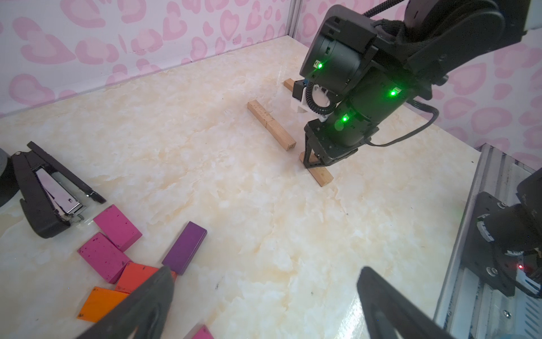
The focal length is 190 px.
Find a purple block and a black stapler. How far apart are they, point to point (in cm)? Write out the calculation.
Purple block: at (185, 247), depth ≈ 25.8 cm
Black stapler: at (49, 188), depth ≈ 26.7 cm
Offset in the image plane ≈ 20.9 cm
Depth offset = 26.7 - 25.8 = 0.9 cm
Distance = sqrt(offset in the image plane^2 + depth offset^2) = sqrt(20.9^2 + 0.9^2) = 20.9 cm
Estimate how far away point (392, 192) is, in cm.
38.4
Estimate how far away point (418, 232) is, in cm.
34.2
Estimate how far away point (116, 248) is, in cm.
24.5
